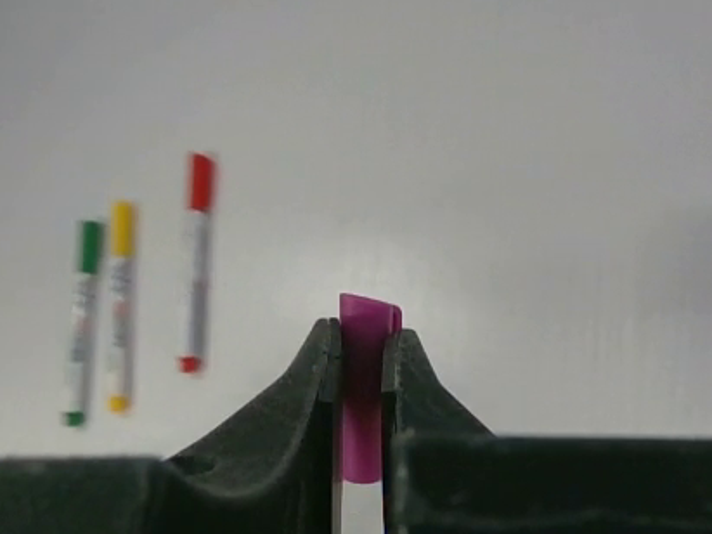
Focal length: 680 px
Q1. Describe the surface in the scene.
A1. It is a plain, pale grey surface with a soft bright patch of reflected light.

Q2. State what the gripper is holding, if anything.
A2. The gripper is holding a magenta-pink cylindrical object that looks like a marker cap.

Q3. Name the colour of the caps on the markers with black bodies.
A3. The marker bodies are white, not black.

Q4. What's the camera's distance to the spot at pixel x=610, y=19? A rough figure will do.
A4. ~325 millimetres

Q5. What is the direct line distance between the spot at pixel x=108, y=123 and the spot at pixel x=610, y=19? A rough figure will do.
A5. ~364 millimetres

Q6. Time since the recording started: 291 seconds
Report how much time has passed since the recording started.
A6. 291 seconds

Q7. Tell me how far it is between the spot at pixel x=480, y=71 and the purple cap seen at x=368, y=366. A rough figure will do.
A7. ~254 millimetres

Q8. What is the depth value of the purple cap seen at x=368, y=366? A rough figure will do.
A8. ~144 millimetres

